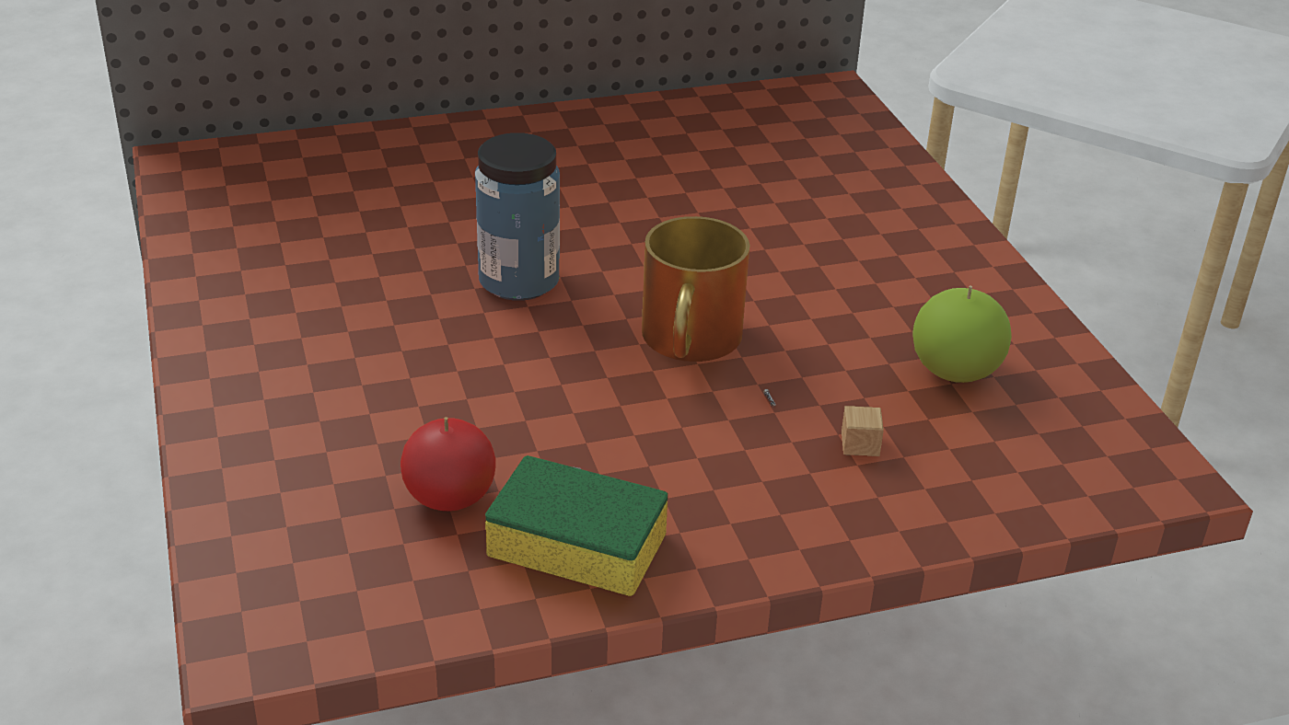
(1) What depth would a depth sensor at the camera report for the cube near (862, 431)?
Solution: Around 112.2cm.
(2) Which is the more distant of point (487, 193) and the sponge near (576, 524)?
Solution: Point (487, 193).
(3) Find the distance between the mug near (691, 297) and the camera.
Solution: Around 117.2cm.
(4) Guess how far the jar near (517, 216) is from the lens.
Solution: Around 122.9cm.
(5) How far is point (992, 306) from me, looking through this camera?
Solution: Around 118.2cm.
